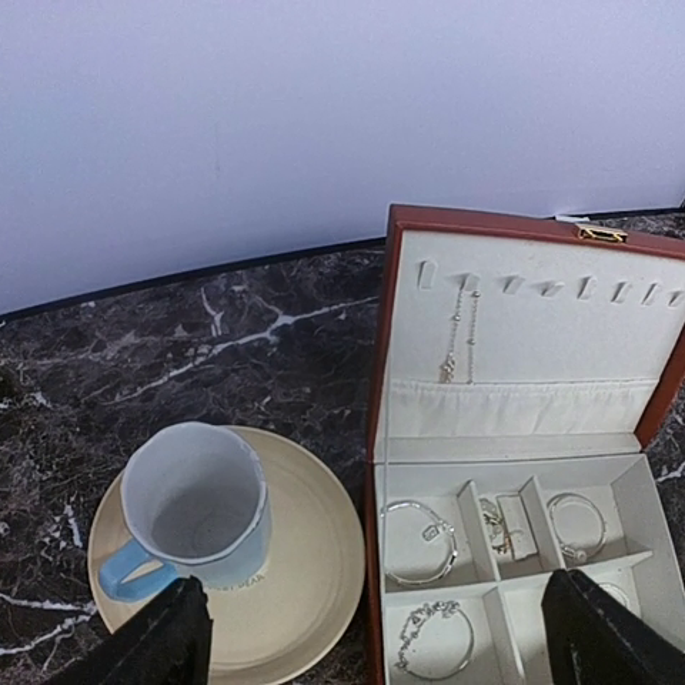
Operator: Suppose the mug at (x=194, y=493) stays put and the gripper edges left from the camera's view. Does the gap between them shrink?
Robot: yes
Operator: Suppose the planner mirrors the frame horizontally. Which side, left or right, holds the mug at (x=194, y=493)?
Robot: right
